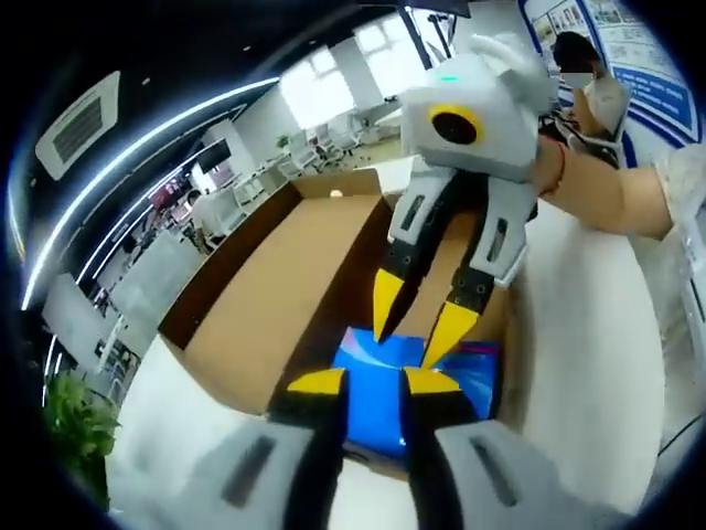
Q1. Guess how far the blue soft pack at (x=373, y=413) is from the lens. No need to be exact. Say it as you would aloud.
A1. one hundred forty millimetres

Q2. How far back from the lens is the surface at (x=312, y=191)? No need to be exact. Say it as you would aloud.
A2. three hundred forty-three millimetres

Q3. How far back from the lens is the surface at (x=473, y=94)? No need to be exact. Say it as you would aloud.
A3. seventy-five millimetres

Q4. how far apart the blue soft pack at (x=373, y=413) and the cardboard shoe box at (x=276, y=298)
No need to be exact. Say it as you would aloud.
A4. one hundred thirty-eight millimetres

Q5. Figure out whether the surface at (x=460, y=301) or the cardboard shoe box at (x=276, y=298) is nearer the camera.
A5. the surface at (x=460, y=301)

